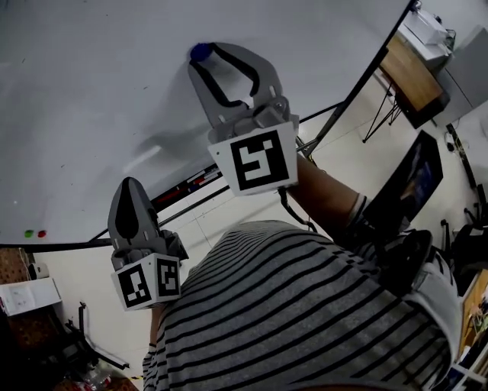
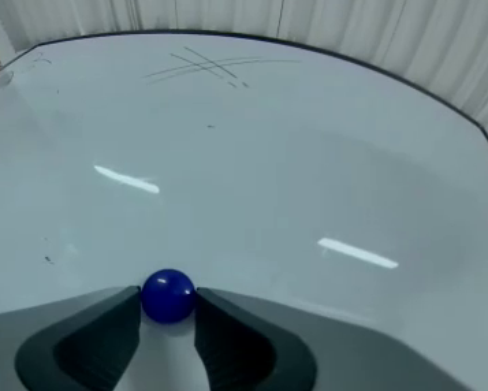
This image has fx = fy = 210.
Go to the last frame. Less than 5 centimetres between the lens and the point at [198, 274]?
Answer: No.
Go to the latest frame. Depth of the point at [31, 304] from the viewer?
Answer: 7.8 centimetres.
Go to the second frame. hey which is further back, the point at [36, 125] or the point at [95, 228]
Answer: The point at [36, 125].
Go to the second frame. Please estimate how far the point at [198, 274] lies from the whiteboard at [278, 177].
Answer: 9.4 centimetres.
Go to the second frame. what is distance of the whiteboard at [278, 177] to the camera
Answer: 16.7 centimetres.
